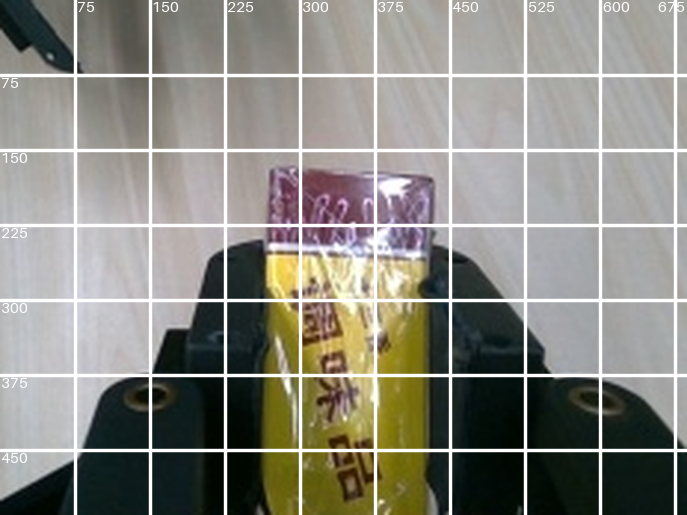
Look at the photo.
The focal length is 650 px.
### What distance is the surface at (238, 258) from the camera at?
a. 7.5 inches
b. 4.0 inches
b. 4.0 inches

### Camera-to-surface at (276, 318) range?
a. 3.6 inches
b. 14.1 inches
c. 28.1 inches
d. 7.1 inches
a. 3.6 inches

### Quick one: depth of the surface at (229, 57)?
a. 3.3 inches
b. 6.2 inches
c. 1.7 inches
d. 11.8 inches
d. 11.8 inches

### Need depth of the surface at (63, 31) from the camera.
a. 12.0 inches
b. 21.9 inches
a. 12.0 inches

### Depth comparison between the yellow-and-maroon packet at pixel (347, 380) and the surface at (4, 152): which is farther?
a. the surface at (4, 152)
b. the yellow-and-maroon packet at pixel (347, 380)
a. the surface at (4, 152)

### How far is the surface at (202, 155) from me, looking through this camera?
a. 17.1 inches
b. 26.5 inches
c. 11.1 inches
c. 11.1 inches

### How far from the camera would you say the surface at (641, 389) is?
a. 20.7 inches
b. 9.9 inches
b. 9.9 inches

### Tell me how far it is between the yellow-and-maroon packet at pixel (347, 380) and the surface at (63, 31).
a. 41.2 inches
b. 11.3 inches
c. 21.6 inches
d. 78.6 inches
b. 11.3 inches

